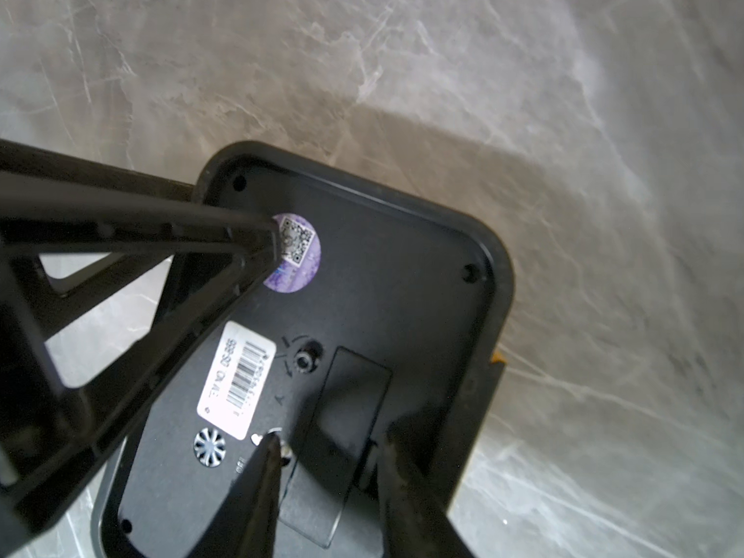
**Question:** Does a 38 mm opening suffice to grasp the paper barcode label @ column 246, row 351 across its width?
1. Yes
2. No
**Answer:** 1. Yes

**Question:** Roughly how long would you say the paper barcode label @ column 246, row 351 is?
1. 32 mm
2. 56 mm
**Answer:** 1. 32 mm

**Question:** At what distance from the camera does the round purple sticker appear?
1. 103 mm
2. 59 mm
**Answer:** 1. 103 mm

